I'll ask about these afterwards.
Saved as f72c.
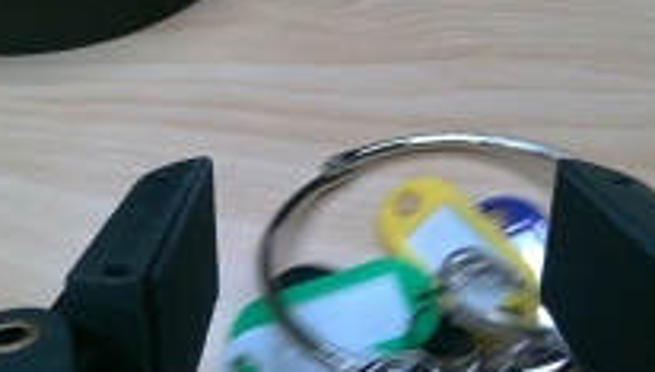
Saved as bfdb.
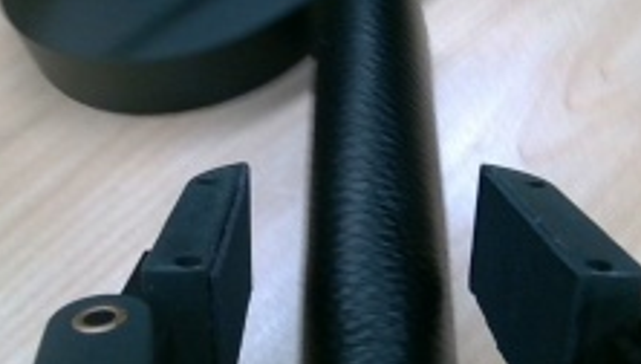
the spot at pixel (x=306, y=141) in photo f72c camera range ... 20 cm
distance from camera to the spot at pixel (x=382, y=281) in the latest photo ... 9 cm
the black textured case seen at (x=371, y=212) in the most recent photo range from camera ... 10 cm
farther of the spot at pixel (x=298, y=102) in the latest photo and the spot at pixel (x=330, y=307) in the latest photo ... the spot at pixel (x=298, y=102) in the latest photo
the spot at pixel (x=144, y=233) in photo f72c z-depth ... 8 cm
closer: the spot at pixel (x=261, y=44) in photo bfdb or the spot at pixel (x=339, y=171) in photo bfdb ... the spot at pixel (x=339, y=171) in photo bfdb
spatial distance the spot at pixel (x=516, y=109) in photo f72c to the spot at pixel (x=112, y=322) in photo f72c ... 16 cm
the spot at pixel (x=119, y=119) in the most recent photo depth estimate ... 25 cm
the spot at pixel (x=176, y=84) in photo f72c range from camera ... 22 cm
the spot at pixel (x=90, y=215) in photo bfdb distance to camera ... 22 cm
